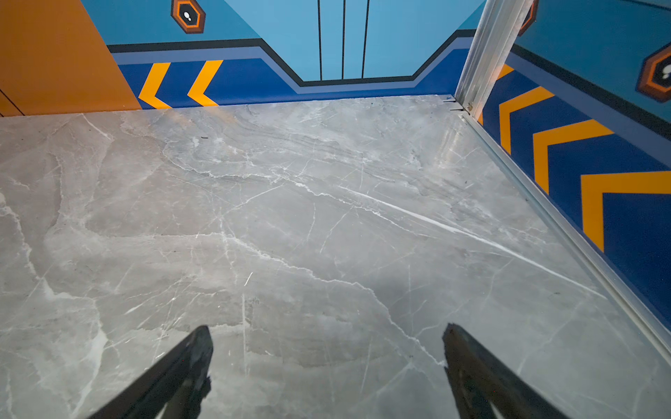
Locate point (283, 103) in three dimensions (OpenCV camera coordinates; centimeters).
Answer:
(-7.4, -15.3, 38.8)

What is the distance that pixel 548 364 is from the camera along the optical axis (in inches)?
6.05

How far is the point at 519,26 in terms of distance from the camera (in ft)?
1.101

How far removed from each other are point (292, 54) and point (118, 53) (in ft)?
0.871

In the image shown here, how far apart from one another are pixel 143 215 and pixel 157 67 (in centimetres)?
27.1

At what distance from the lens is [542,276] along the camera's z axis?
192 mm

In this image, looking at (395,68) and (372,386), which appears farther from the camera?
(395,68)

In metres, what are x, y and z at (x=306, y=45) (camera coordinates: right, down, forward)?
(-0.034, -0.235, 0.375)

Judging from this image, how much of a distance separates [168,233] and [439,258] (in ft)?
0.820

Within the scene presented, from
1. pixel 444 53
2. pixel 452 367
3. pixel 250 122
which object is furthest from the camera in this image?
pixel 444 53

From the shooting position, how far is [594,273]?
0.193 meters

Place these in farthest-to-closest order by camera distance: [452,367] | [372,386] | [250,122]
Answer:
[250,122] > [372,386] > [452,367]

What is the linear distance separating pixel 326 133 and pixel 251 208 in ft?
0.500

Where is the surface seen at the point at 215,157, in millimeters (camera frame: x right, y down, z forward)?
(-143, -54, 299)

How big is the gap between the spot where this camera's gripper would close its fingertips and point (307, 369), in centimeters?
7.9

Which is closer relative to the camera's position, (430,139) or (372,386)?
(372,386)

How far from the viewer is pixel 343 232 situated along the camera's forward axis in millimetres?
223

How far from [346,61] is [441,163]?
23.4 centimetres

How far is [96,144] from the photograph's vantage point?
321 mm

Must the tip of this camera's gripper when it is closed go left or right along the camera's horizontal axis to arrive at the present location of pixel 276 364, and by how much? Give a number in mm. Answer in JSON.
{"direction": "left", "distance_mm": 33}

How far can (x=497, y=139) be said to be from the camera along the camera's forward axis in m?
0.392

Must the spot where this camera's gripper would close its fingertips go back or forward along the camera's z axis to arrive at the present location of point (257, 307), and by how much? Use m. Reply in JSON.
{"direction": "forward", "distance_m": 0.085}

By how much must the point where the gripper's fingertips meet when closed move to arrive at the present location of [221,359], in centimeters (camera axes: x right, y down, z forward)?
(-7.0, 4.8, 6.3)

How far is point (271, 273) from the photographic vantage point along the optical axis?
19.7 centimetres

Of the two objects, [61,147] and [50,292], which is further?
[61,147]

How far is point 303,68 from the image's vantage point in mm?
396

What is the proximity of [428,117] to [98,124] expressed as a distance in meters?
0.499
